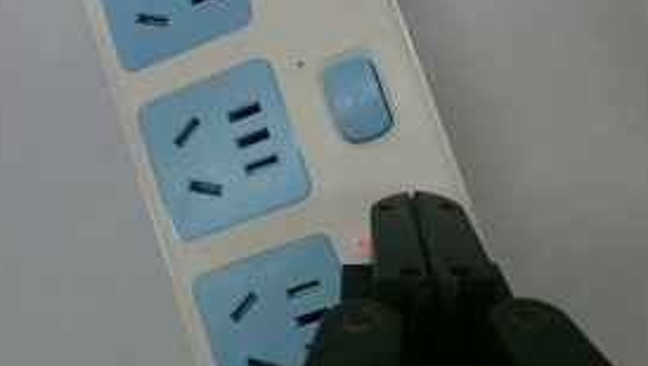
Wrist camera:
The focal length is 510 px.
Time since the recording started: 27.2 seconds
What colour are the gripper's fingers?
Black

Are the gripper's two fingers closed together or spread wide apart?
The gripper's two fingers are closed together.

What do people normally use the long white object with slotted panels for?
Plugging in electrical devices

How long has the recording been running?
The recording has been running for 27.2 seconds.

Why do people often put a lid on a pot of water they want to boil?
A lid keeps the heat in, so the water boils sooner.

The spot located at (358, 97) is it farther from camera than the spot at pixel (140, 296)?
Nope

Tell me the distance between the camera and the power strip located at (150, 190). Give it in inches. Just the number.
4.9

